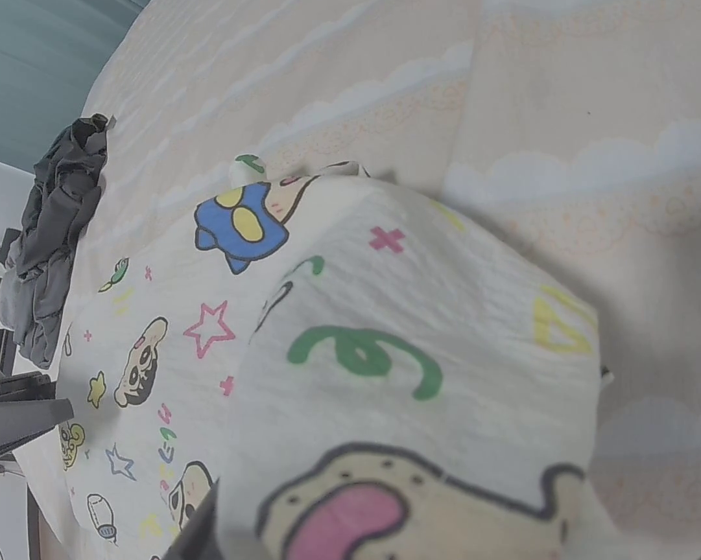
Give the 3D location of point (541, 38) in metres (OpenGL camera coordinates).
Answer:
(0.078, 0.089, -0.107)

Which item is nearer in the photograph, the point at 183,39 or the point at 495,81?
the point at 495,81

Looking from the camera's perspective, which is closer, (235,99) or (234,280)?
(234,280)

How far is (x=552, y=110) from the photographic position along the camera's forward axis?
0.330 feet

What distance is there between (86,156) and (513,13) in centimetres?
58.8

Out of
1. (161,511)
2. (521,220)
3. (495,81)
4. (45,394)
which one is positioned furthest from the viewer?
(45,394)

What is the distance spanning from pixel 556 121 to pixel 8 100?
2376 mm

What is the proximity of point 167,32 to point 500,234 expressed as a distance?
69.5 cm

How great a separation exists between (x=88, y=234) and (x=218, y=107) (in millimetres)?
326

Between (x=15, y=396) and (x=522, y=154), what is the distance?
0.299 meters

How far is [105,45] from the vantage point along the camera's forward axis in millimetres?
1083

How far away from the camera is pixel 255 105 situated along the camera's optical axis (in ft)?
0.675

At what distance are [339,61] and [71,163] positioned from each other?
0.501m

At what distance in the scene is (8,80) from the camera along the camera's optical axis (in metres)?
1.002

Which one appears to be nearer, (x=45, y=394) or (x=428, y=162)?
(x=428, y=162)

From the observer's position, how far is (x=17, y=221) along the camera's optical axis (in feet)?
5.108

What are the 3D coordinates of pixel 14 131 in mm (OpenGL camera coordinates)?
(-2021, 945, -1297)

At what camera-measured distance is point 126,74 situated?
22.91 inches

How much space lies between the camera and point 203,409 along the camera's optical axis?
0.412ft

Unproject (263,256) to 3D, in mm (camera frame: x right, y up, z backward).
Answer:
(-31, 8, -117)

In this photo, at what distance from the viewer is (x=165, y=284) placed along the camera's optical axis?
152 mm

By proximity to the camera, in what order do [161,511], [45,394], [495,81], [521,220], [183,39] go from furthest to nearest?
1. [183,39]
2. [45,394]
3. [161,511]
4. [495,81]
5. [521,220]

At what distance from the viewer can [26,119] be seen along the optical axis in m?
1.269
